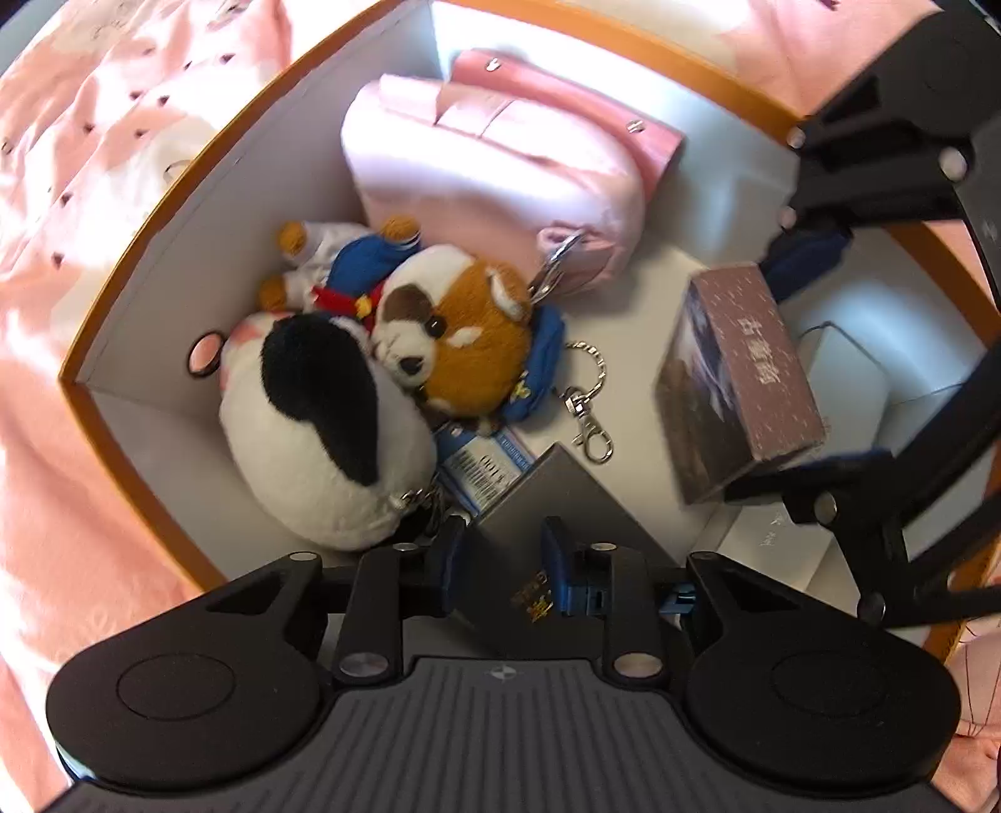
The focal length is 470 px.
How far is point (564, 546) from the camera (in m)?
0.122
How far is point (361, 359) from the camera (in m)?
0.137
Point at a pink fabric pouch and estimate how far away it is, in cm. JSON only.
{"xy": [502, 176], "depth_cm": 14.8}
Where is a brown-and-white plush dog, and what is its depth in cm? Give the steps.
Location: (453, 337)
Edge pixels: (379, 305), (525, 357)
Size in the image = √((525 − 379)² + (357 − 305)²) = 155 px
Real size ≈ 5.7 cm
Distance = focal length × real size / size in the image = 470 × 5.7 / 155 = 17.3 cm
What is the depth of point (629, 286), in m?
0.217
